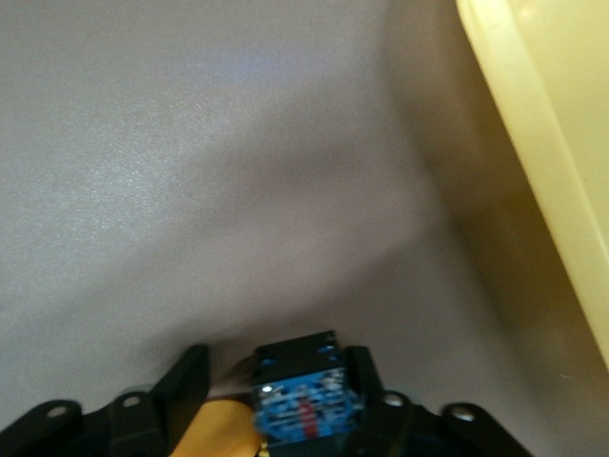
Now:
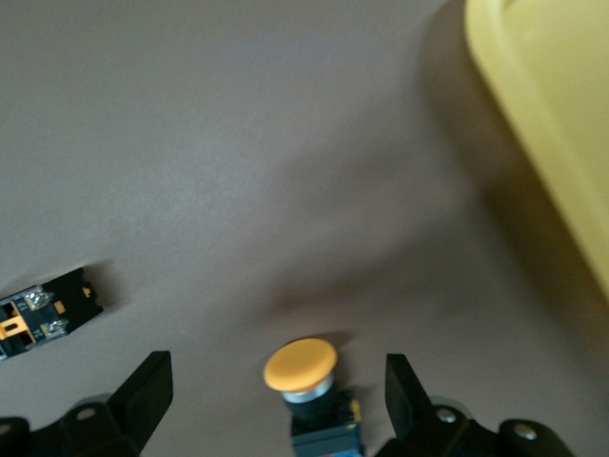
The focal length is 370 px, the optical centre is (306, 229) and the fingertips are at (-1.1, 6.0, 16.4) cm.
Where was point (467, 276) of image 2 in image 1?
[425, 325]
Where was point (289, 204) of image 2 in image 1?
[191, 214]
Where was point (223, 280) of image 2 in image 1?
[91, 316]
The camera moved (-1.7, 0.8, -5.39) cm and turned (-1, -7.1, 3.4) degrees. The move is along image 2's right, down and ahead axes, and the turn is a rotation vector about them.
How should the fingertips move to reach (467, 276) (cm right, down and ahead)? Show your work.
Match in image 1: (425, 325)
Lens distortion: small
Corrected for the turn = (425, 325) rotated by (1, 7.1, -3.4) degrees = (483, 314)
Disparity in y = 314 - 276 = 38 px
Pixels from centre = 314 - 229 = 85 px
Depth = (focal length * move down - pixels from centre * move ahead) / disparity = (370 * 0.8 - 85 * (-5.39)) / 38 = (296 - (-458.15)) / 38 = 754.15 / 38 = 19.8 cm
Right of the camera = (x - centre x) * depth / focal length = (467 - 306) * 19.8 / 370 = 8.6 cm
Down from the camera = (y - centre y) * depth / focal length = (276 - 229) * 19.8 / 370 = 2.5 cm
From the fingertips = (right, down, depth) - fingertips = (8.6, 2.5, 19.8) - (-1.1, 6.0, 16.4) = (9.7, -3.5, 3.4) cm
Between the fingers? no
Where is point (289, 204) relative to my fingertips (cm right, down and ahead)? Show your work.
Match in image 1: (191, 214)
Lens distortion: small
Corrected for the turn = (191, 214) rotated by (1, 7.1, -3.4) degrees = (239, 213)
Disparity in x = 239 - 289 = -50 px
Pixels from centre = 239 - 306 = -67 px
Depth = (focal length * move right - pixels from centre * move ahead) / disparity = (370 * (-1.7) - (-67) * (-5.39)) / (-50) = (-629 - 361.13) / (-50) = -990.13 / (-50) = 19.8 cm
Right of the camera = (x - centre x) * depth / focal length = (289 - 306) * 19.8 / 370 = -0.9 cm
Down from the camera = (y - centre y) * depth / focal length = (204 - 229) * 19.8 / 370 = -1.3 cm
From the fingertips = (right, down, depth) - fingertips = (-0.9, -1.3, 19.8) - (-1.1, 6.0, 16.4) = (0.2, -7.3, 3.4) cm
Between the fingers? no
